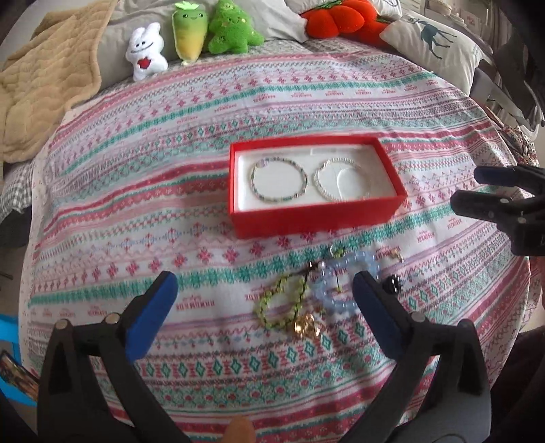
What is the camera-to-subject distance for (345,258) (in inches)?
8.09

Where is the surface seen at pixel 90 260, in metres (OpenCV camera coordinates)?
(-0.216, 0.057, 0.191)

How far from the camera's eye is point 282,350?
0.162 metres

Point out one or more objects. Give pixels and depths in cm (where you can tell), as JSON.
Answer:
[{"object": "woven striped bedspread", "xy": [170, 190], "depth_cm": 24.9}, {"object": "chunky translucent blue bead bracelet", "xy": [344, 283]}, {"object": "dark multicolour beaded bracelet", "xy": [279, 180]}, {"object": "pale silvery bracelet", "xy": [338, 180]}, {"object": "green braided bracelet", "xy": [280, 303]}, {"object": "gold charm", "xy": [306, 327], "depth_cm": 17.5}]

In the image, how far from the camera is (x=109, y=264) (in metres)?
0.189

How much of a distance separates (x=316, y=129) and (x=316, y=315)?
244 millimetres

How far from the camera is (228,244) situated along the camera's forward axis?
222 millimetres

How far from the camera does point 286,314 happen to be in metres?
0.183

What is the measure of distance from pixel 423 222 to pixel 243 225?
22.9 centimetres

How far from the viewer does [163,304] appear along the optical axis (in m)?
0.088

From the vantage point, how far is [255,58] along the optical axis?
14.52 inches

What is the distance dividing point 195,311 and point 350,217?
0.181 m

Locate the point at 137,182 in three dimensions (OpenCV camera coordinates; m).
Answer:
(-0.180, -0.047, 0.258)

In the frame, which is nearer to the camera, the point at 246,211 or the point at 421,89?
the point at 246,211

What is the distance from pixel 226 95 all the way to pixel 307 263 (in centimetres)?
32.4

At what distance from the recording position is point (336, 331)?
6.69 inches

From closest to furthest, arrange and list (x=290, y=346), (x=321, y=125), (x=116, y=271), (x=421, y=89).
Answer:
(x=290, y=346), (x=116, y=271), (x=321, y=125), (x=421, y=89)

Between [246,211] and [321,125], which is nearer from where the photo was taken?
[246,211]
